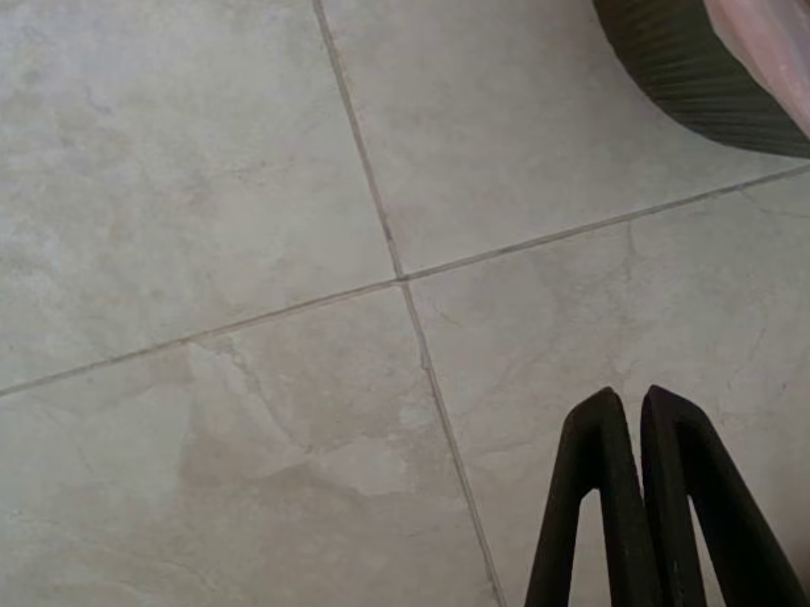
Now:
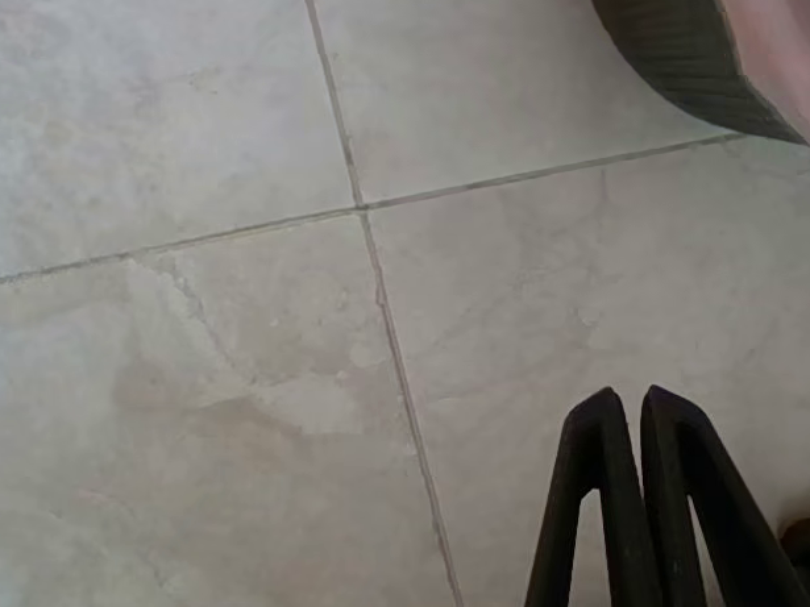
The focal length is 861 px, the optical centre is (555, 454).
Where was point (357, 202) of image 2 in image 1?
[398, 274]
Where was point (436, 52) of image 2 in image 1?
[464, 129]
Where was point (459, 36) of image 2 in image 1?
[484, 113]
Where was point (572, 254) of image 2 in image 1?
[604, 307]
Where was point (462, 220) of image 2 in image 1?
[498, 283]
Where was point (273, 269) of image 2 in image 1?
[323, 342]
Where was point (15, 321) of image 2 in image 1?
[89, 409]
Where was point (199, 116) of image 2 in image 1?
[248, 207]
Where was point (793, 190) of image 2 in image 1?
out of view
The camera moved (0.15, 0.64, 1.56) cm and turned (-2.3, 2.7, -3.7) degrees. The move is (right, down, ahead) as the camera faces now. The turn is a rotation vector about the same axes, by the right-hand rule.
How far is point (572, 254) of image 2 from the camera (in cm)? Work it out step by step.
In image 1: (604, 307)
Lens distortion: small
With the camera's turn undone = (604, 307) rotated by (2.3, -2.7, 3.7) degrees = (574, 274)
Shift in y = 274 − 254 = 20 px
Pixels from centre = 274 − 454 = -180 px
Depth = (focal length × move down − pixels from centre × move ahead) / shift = (861 × 0.64 − (-180) × 1.56) / 20 = (551.04 − (-280.8)) / 20 = 831.84 / 20 = 41.6 cm
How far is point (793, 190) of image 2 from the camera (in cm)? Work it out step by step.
In image 1: out of view, so can't triangulate
Depth by eye ≈ 43.5 cm
